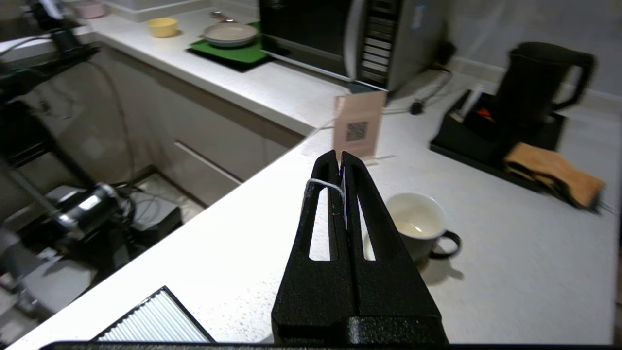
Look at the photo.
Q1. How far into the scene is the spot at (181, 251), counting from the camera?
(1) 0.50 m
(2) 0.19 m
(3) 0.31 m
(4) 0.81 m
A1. (1) 0.50 m

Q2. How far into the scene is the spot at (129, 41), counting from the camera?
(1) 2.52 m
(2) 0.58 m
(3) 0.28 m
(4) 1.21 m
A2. (4) 1.21 m

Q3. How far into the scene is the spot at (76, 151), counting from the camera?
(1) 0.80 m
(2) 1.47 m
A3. (2) 1.47 m

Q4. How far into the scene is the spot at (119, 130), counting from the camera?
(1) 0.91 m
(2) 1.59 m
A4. (2) 1.59 m

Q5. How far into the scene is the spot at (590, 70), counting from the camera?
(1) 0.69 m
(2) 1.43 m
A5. (1) 0.69 m

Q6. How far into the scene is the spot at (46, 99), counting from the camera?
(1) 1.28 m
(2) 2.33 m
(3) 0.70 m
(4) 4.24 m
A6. (1) 1.28 m

